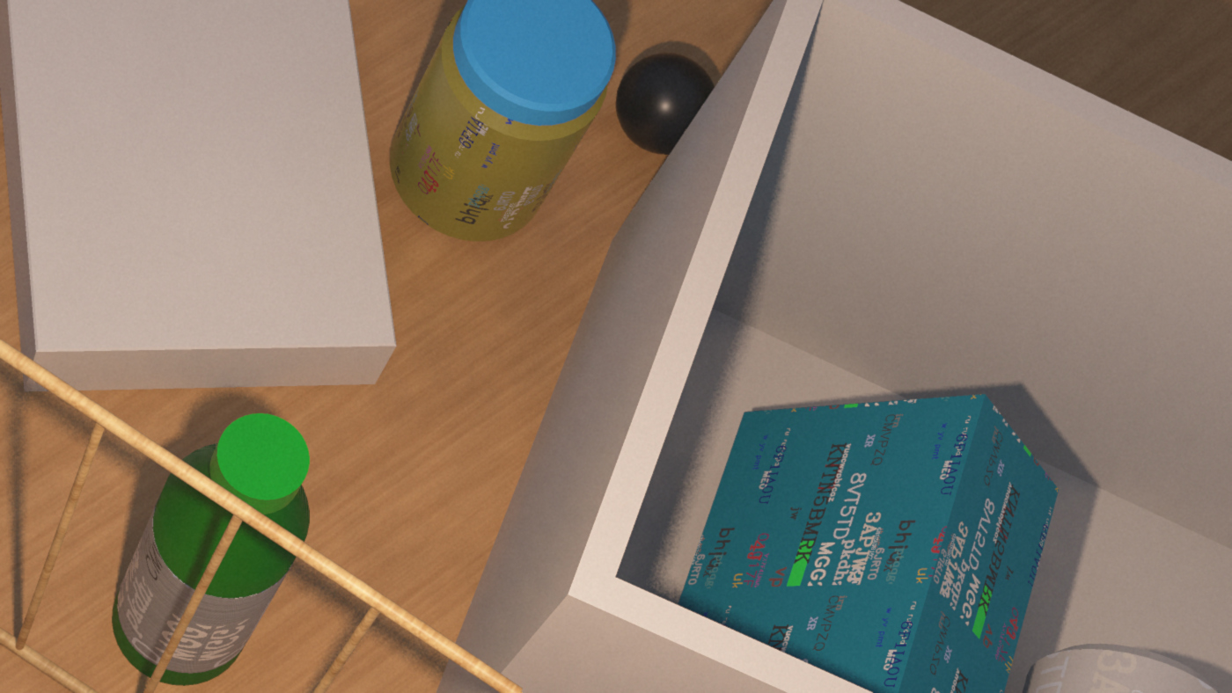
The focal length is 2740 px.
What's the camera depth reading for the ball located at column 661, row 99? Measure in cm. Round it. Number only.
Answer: 113
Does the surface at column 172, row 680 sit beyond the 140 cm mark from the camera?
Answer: no
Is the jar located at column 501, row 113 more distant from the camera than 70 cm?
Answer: yes
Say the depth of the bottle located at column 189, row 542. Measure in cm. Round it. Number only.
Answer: 90
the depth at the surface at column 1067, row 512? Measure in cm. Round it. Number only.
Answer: 115
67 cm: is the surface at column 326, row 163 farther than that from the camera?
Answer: yes
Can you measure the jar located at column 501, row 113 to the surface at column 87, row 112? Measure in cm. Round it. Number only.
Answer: 16
